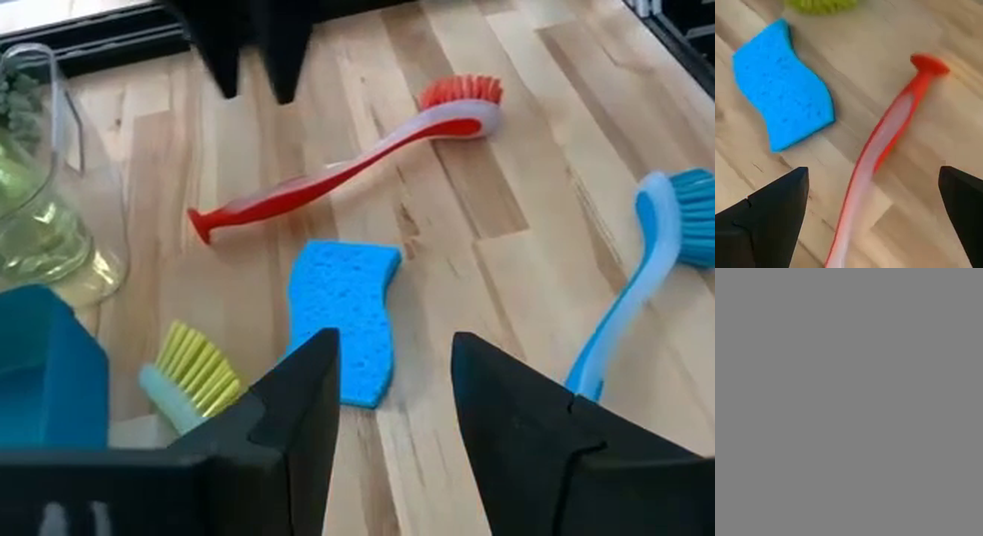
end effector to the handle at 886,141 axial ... 64 millimeters
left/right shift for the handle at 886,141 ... right by 12 millimeters
